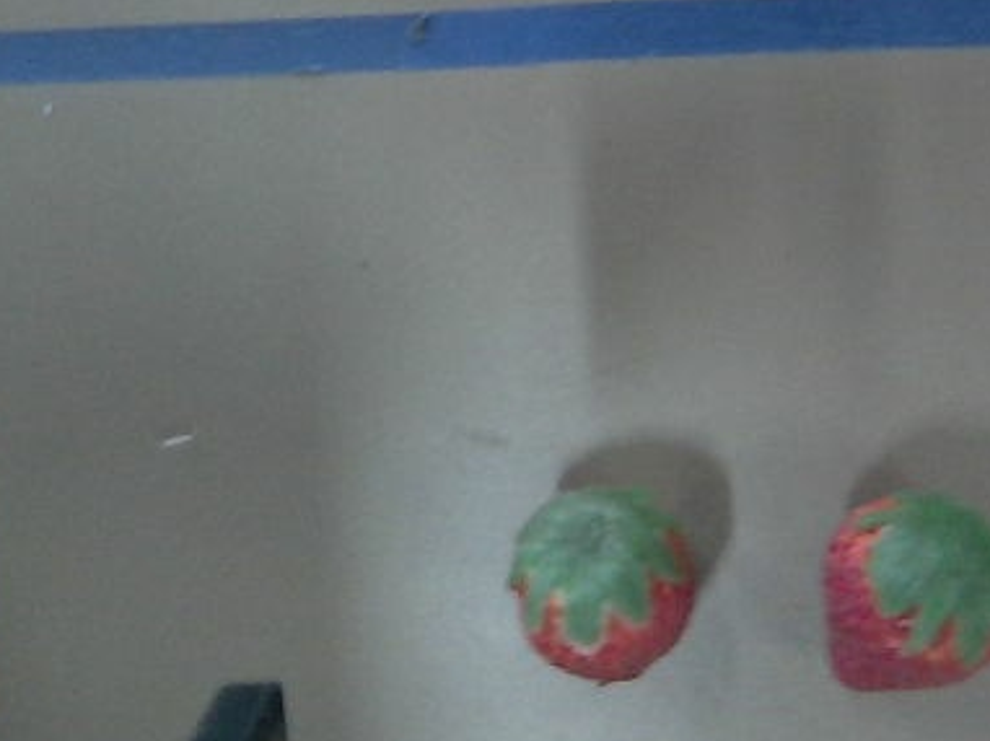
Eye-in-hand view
In the wrist camera view, aligning the jaws with the red strawberry near (926,584) takes a move of 45 millimetres right and 7 millimetres up.
The remaining forward travel before the fingers are even with the red strawberry near (926,584) is 25 millimetres.
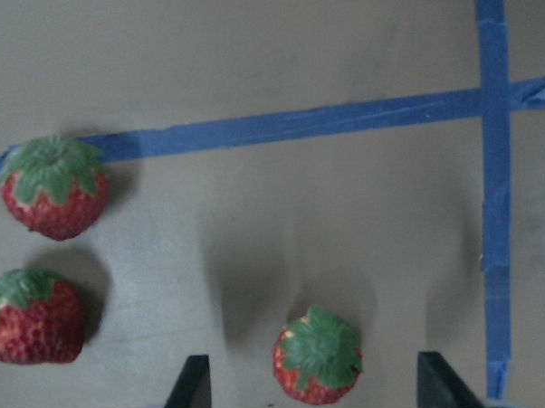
In the wrist camera view, aligning the jaws with the red strawberry near (52,180) takes a move of 80 millimetres left and 72 millimetres up.
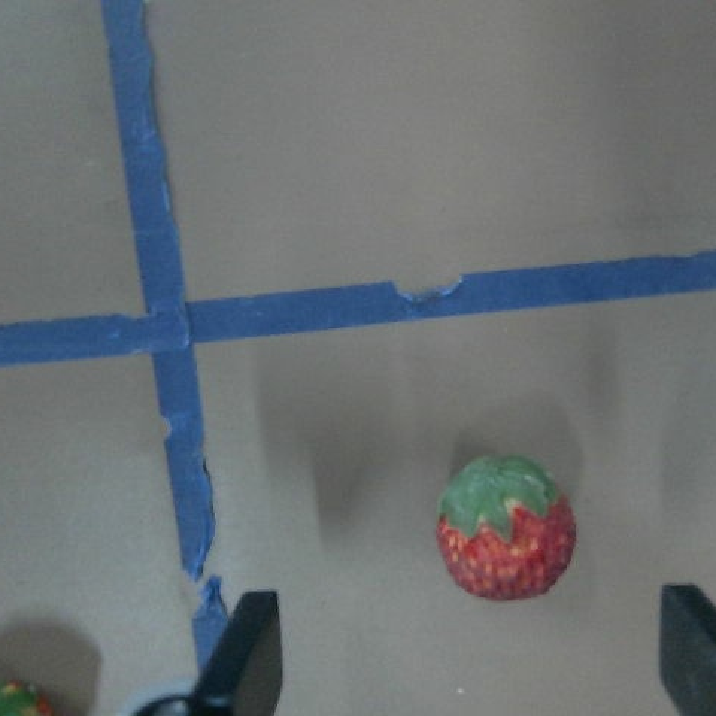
In the wrist camera view, aligning the jaws with the red strawberry near (506,533) takes a move of 8 millimetres right and 21 millimetres up.
